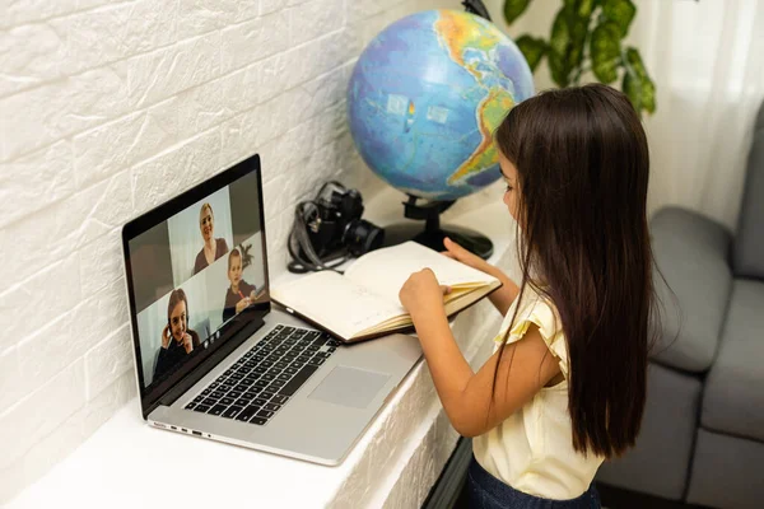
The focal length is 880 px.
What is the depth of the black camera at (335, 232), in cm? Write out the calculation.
Edges: (289, 233), (385, 232)
Actual size ≈ 17.4 cm
Size in pixels = √((385 − 289)² + (233 − 232)²) = 96 px
Depth = focal length × actual size ÷ size in pixels = 880 × 17.4 ÷ 96 = 159.5 cm
